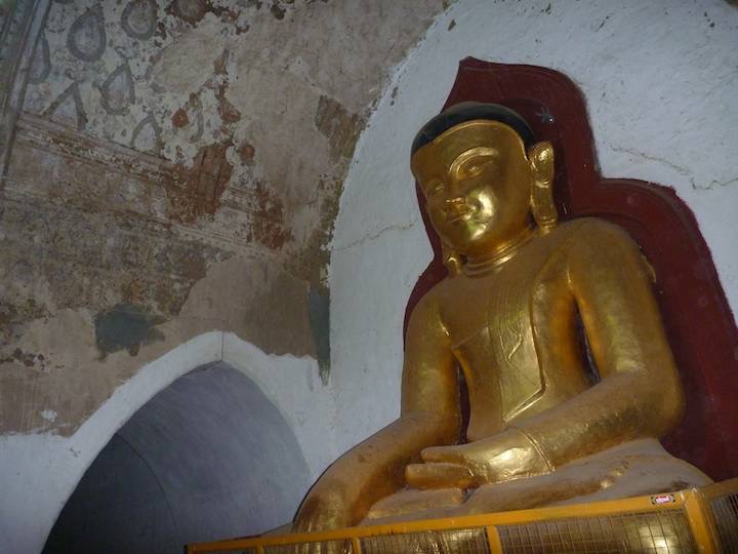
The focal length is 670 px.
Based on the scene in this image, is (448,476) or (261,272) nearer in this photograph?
(448,476)

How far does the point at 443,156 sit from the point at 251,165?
1298mm

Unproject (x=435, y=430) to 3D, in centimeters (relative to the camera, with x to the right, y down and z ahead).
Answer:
(26, 61, 270)

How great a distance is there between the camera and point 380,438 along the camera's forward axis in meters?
2.57

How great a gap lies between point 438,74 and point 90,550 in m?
4.36

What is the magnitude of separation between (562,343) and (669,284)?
0.46m

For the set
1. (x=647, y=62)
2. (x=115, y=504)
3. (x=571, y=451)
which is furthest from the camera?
(x=115, y=504)

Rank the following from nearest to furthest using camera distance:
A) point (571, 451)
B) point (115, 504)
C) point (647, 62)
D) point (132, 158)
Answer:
1. point (571, 451)
2. point (647, 62)
3. point (132, 158)
4. point (115, 504)

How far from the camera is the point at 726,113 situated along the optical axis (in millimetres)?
2508

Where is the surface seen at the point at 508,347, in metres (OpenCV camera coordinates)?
(0.53, 0.27, 2.57)

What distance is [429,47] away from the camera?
3.83 metres

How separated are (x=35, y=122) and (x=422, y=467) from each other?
2.25 meters

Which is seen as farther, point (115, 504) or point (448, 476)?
point (115, 504)

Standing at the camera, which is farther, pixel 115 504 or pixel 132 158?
pixel 115 504

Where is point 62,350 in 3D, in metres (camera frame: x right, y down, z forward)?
(-1.33, 0.32, 2.91)

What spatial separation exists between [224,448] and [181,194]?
147 centimetres

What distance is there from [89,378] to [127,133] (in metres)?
1.19

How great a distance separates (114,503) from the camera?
4.97 metres

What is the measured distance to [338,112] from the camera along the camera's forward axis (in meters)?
3.94

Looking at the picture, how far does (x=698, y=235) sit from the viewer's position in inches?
98.2

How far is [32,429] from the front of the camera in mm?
2754

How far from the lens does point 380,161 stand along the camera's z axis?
12.8ft

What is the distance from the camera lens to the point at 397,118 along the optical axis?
389cm
